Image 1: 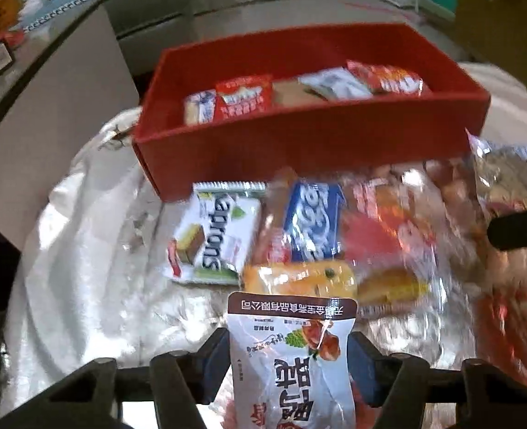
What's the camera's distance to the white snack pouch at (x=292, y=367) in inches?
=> 5.6
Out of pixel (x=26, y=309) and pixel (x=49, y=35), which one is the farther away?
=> pixel (x=49, y=35)
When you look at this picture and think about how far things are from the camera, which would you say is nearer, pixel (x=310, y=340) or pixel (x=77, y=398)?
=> pixel (x=77, y=398)
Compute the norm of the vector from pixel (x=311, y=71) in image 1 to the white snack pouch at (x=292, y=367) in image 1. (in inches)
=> 13.6
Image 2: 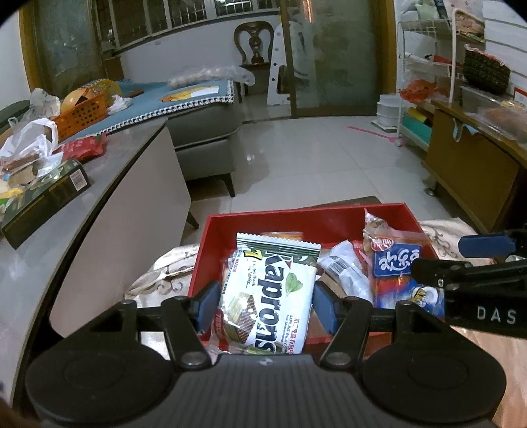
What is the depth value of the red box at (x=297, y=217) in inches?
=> 12.9
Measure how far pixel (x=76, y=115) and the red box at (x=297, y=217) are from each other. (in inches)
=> 39.3
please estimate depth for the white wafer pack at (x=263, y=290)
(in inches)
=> 5.7
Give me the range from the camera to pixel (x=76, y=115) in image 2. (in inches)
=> 27.4
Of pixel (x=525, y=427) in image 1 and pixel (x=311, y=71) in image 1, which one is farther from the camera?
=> pixel (x=311, y=71) in image 1
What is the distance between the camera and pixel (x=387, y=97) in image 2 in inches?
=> 51.1
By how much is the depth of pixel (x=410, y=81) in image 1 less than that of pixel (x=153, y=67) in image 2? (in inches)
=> 77.4
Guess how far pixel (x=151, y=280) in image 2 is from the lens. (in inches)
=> 13.1
